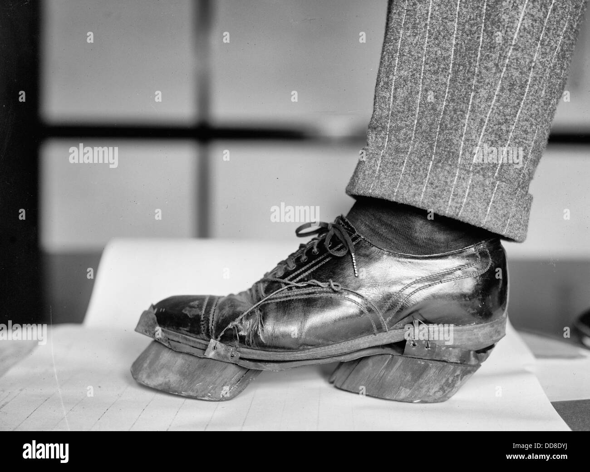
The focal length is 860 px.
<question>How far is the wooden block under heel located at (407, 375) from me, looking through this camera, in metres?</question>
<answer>0.696 metres</answer>
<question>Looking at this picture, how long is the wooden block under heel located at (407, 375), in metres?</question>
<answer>0.121 metres</answer>
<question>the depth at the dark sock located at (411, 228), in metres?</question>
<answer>0.705 metres</answer>
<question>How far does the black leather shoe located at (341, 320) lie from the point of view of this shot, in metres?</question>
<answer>0.689 metres</answer>
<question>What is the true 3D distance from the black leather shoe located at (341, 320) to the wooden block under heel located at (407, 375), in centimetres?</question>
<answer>7.0 centimetres</answer>
